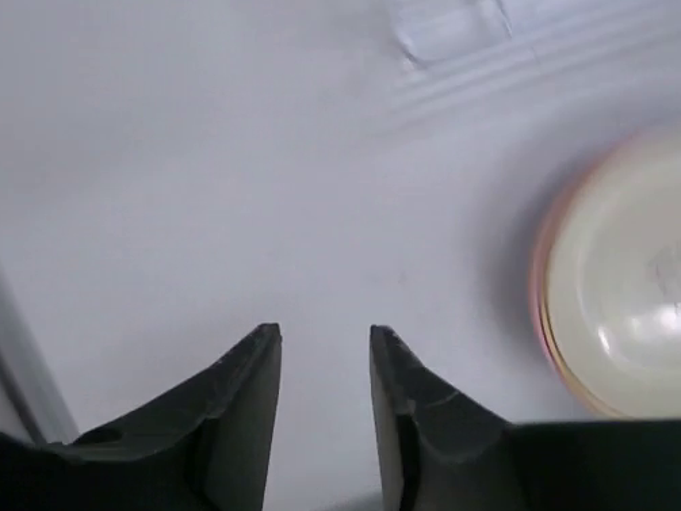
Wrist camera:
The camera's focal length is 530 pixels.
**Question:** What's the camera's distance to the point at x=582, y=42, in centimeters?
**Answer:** 36.1 cm

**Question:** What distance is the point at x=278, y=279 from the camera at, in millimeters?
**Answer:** 393 mm

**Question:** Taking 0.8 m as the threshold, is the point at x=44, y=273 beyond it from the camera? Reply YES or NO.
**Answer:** NO

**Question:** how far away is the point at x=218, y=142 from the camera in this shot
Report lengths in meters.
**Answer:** 0.379 m

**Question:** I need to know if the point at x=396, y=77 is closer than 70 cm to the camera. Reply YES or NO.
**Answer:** YES

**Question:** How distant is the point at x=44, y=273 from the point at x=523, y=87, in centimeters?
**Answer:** 37.3 cm

